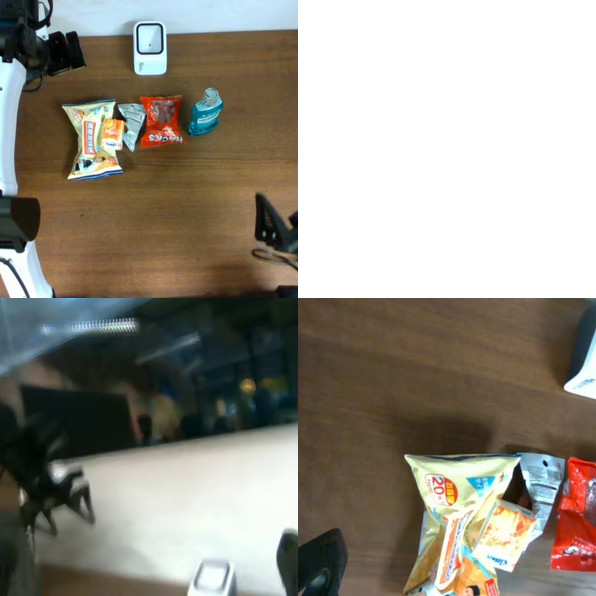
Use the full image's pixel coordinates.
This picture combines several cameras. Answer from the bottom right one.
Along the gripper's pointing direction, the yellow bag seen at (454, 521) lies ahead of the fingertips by 14.3 centimetres.
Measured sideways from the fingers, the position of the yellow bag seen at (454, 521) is 2.5 centimetres to the left.
